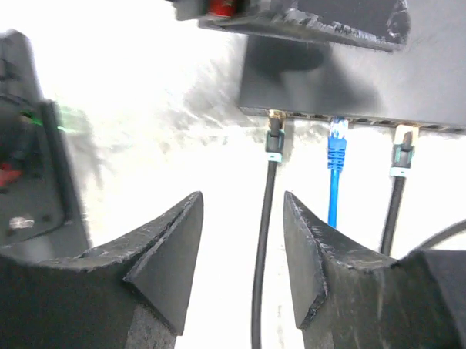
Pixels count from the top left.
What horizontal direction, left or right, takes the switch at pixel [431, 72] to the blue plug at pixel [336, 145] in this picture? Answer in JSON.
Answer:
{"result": "left"}
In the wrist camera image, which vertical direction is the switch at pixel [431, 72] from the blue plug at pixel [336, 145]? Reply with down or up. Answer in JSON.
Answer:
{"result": "up"}
